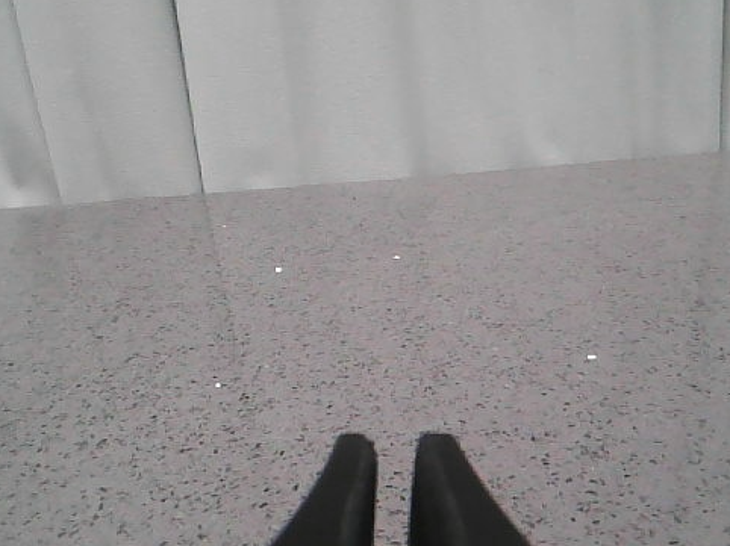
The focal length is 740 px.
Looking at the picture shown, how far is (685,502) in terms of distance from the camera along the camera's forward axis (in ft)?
0.776

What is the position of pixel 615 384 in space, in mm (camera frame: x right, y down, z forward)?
(103, 46, 304)

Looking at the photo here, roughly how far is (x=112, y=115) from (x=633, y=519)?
1.728 ft

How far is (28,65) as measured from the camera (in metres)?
0.609

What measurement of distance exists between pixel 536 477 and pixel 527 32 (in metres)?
0.437

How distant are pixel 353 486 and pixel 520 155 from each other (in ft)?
1.866

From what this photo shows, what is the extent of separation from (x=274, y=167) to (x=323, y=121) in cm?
5.6

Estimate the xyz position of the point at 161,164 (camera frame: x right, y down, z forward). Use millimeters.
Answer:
(-170, -91, 634)

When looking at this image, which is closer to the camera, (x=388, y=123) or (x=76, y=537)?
(x=76, y=537)

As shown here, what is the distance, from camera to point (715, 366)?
1.014ft

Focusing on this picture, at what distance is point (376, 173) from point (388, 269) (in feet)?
0.684

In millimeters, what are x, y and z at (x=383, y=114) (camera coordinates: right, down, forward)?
(16, -132, 620)

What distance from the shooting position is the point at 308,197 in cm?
60.3

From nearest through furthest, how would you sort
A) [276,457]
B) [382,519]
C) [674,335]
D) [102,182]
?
[382,519] < [276,457] < [674,335] < [102,182]

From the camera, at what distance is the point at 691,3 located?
0.579 metres

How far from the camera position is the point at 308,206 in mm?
581

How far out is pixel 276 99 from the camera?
2.008 ft

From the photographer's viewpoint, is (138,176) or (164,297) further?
(138,176)

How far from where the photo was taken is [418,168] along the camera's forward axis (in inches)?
25.18

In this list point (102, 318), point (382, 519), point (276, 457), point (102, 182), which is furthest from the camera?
point (102, 182)

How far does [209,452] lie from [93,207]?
0.401 metres

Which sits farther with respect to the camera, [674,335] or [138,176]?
[138,176]

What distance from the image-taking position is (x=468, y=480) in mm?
95
